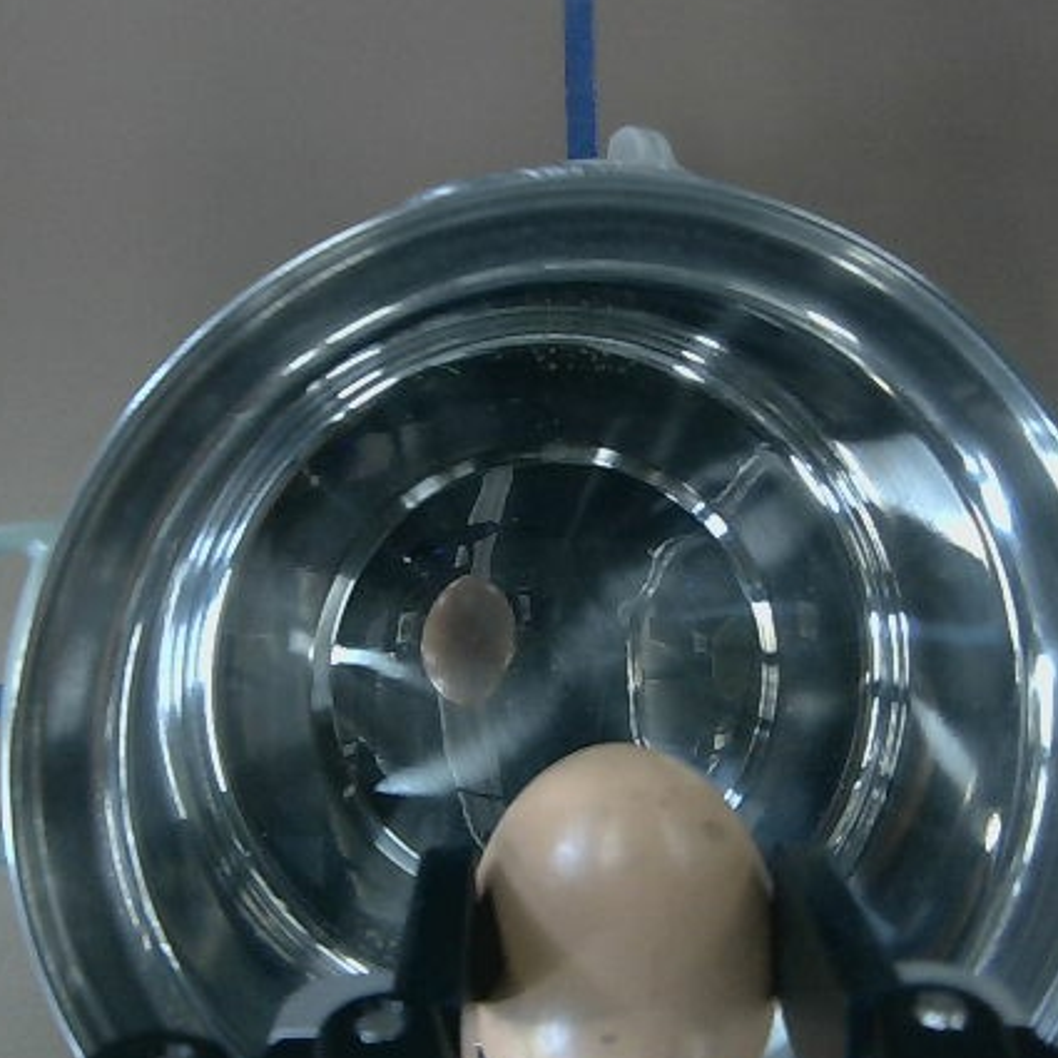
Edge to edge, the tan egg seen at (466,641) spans 2.6 cm.
